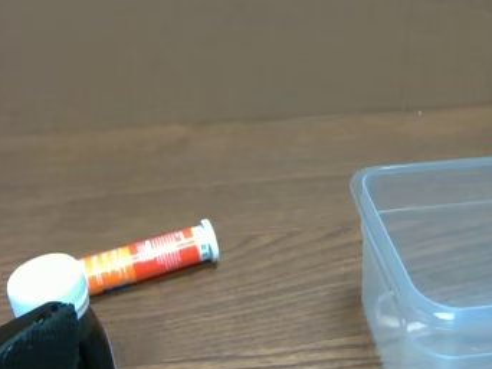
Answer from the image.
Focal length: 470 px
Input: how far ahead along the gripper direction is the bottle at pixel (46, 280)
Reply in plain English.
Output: About 3.3 inches.
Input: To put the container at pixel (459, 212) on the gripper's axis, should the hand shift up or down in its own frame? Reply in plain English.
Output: Move the gripper down.
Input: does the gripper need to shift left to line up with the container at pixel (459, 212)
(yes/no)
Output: no
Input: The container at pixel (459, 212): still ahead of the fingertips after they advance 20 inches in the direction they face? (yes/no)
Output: no
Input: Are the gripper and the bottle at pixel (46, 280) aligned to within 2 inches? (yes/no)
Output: no
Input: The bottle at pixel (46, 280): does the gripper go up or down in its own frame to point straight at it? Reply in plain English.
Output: It's down in the gripper's frame.
